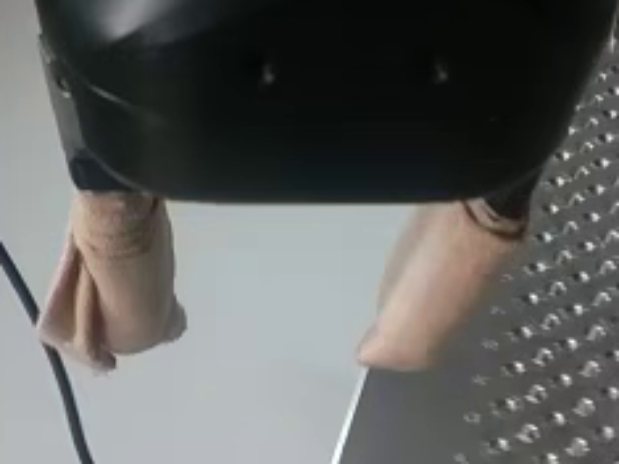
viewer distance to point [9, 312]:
120.8 cm.
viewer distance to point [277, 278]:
125.9 cm.
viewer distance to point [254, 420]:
110.8 cm.
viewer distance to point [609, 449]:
34.6 cm.
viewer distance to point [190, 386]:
114.1 cm.
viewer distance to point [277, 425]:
110.2 cm.
